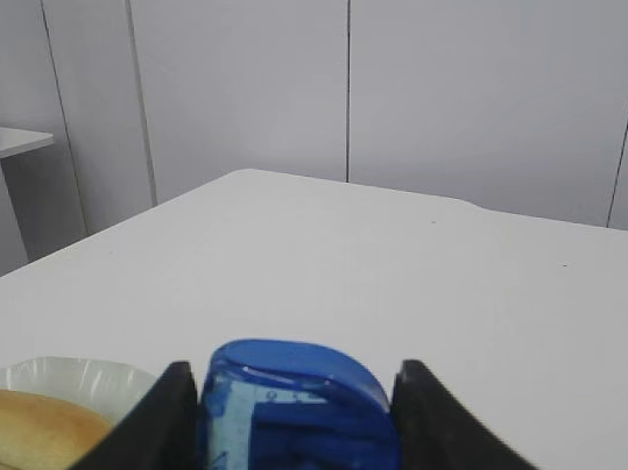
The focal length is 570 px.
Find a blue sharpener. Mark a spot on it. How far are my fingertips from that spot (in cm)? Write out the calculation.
Where the fingertips would meet: at (292, 376), depth ~ 12.1 cm
Blue sharpener: at (296, 440), depth ~ 10.1 cm
Ahead = object depth - fingertip depth = 10.1 - 12.1 = -2.0 cm
Right of the fingertips ~ 0.1 cm
Down from the fingertips ~ 0.7 cm
Distance = sqrt(ahead**2 + right**2 + down**2) = sqrt((-2.0)**2 + 0.1**2 + 0.7**2) = 2.1 cm
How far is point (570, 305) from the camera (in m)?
0.558
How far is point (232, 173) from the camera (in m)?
1.023
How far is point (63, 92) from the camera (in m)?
1.388
